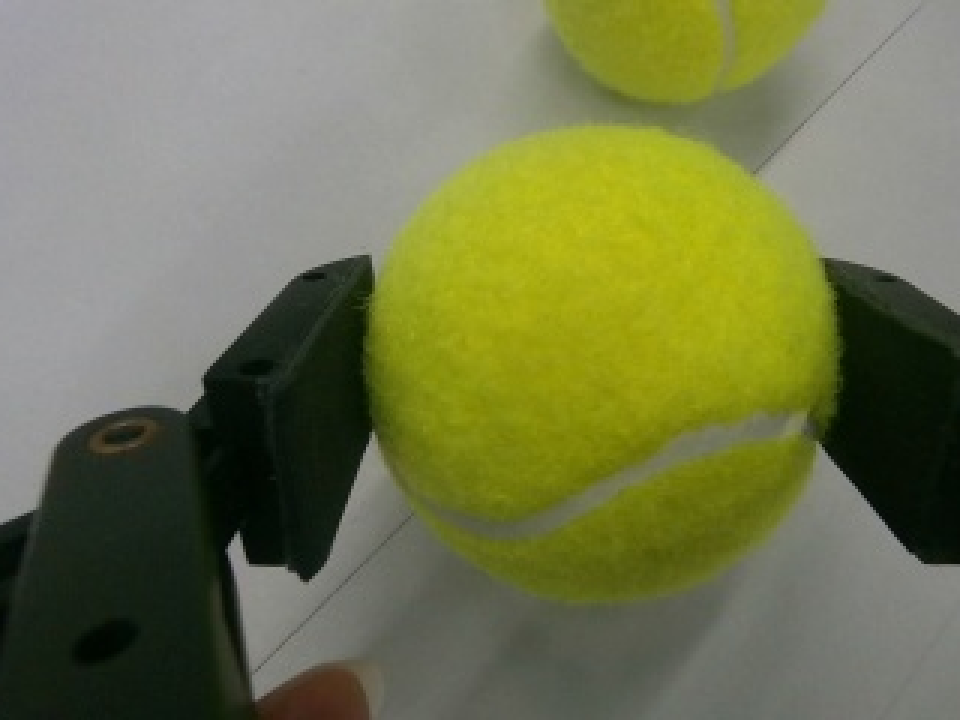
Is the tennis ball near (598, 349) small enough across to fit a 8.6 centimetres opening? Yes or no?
yes
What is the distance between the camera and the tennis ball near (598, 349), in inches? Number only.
3.0
